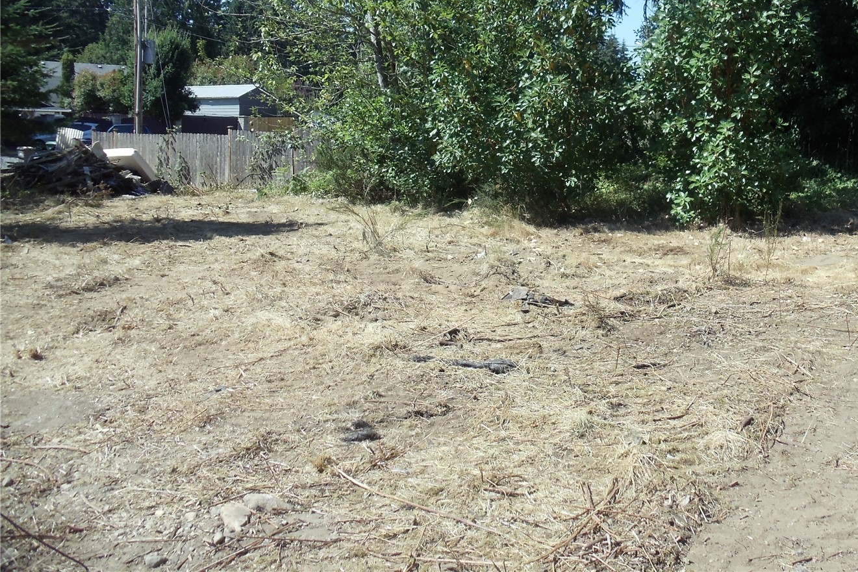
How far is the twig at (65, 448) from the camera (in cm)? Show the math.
Endpoints: (32, 445), (89, 450)
True span ≈ 28.7 cm
Span in pixels = √((89 − 32)² + (450 − 445)²) = 57 px
Focal length ≈ 1320 px
Depth = focal length × true span ÷ span in pixels = 1320 × 28.7 ÷ 57 = 664.6 cm
